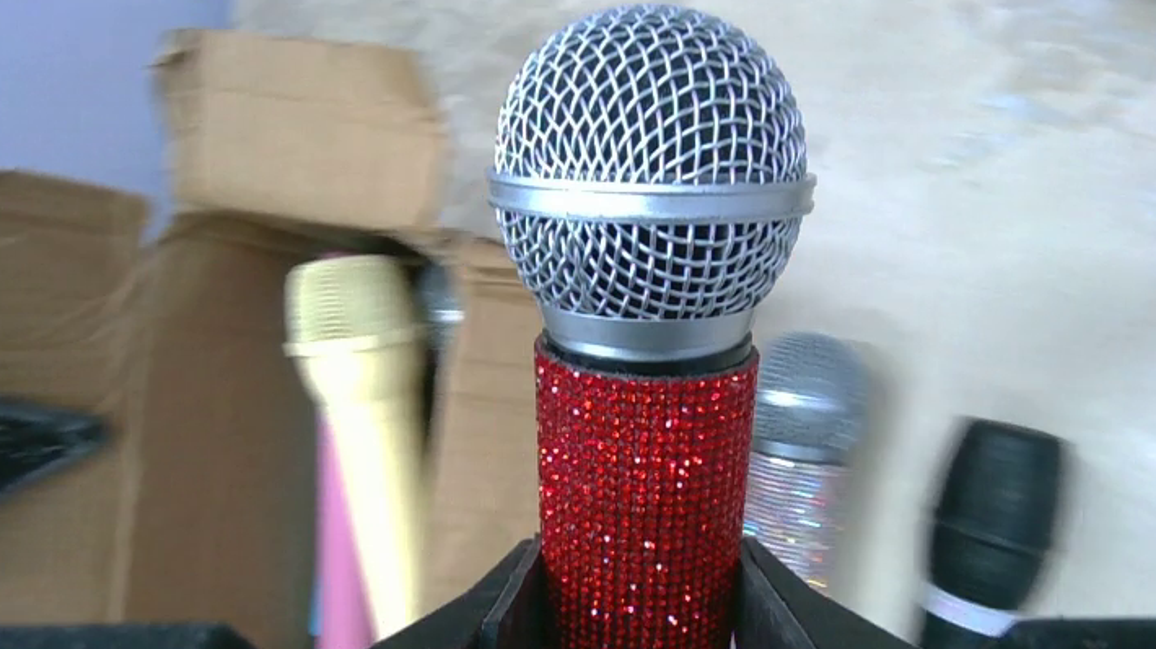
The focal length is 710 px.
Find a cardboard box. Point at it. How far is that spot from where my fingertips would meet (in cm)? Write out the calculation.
Where the fingertips would meet: at (641, 550), depth ~ 14.6 cm
Cardboard box: at (306, 119), depth ~ 24.1 cm
Forward = object depth - fingertip depth = 24.1 - 14.6 = 9.5 cm
Right of the fingertips ~ -11.7 cm
Down from the fingertips ~ -12.4 cm
Distance = sqrt(forward**2 + right**2 + down**2) = sqrt(9.5**2 + (-11.7)**2 + (-12.4)**2) = 19.5 cm
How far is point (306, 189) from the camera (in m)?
0.244
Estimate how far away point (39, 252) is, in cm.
24.0
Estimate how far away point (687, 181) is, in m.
0.085
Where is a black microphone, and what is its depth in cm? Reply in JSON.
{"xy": [997, 509], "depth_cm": 24.0}
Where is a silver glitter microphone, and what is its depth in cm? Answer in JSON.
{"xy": [814, 376], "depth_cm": 26.6}
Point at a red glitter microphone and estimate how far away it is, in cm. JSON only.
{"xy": [652, 181], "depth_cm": 8.5}
